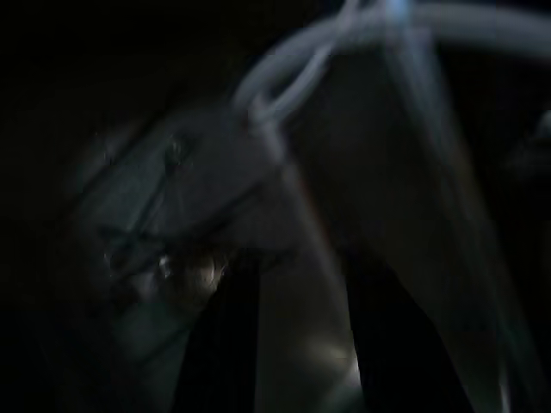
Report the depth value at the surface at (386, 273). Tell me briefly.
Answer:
91 millimeters from the camera.
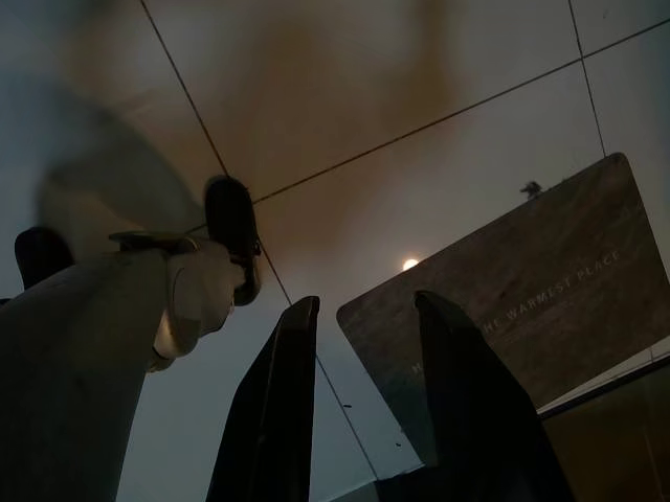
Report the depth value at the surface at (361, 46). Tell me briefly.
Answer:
562 millimeters from the camera.
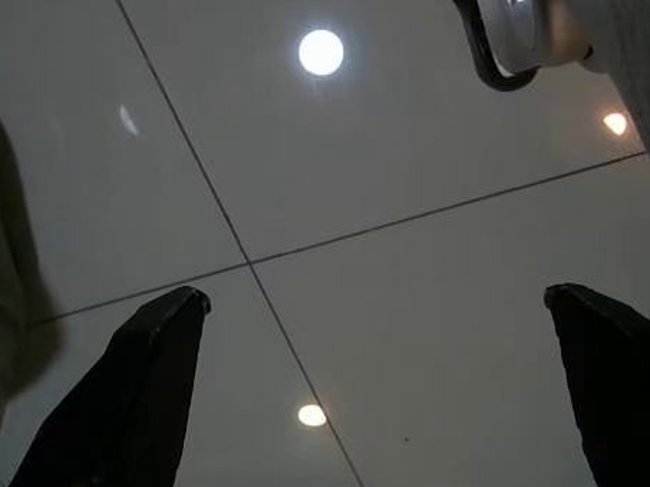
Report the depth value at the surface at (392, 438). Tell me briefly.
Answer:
827 millimeters from the camera.
